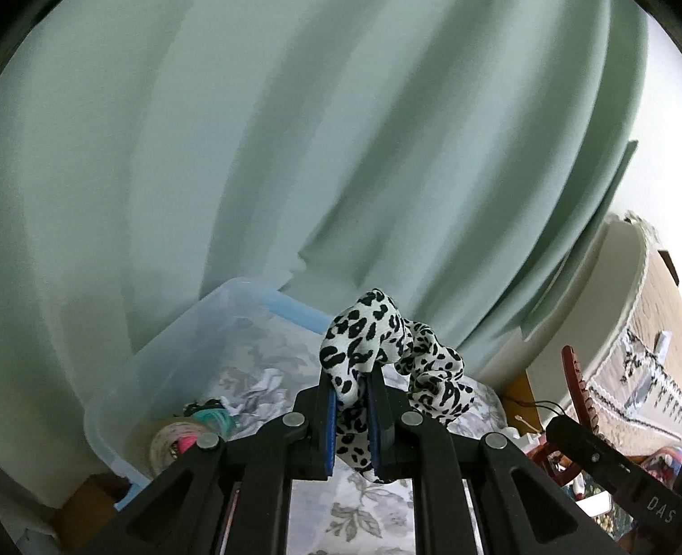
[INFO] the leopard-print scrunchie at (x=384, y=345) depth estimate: 11.5 centimeters.
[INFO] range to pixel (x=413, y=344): 12.8 centimeters.
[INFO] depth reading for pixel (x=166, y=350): 23.5 centimeters.
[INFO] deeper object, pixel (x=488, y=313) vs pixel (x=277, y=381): Pixel (x=488, y=313).
